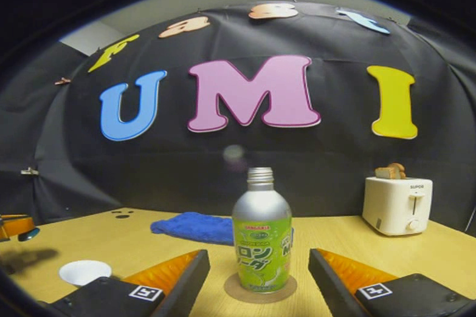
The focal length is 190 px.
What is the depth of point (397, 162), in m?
0.457
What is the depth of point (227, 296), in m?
0.209
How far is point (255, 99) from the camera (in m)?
0.474
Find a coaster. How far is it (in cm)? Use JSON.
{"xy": [232, 290], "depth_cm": 21.9}
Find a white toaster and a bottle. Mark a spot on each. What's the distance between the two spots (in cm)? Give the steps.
White toaster: pixel (397, 204), depth ~ 32.3 cm
Bottle: pixel (261, 238), depth ~ 18.9 cm
Difference across the image ~ 28.6 cm
Depth difference = 32.3 - 18.9 = 13.4 cm
Straight-line distance = sqrt(difference across the image**2 + depth difference**2) = sqrt(28.6**2 + 13.4**2) = 31.6 cm
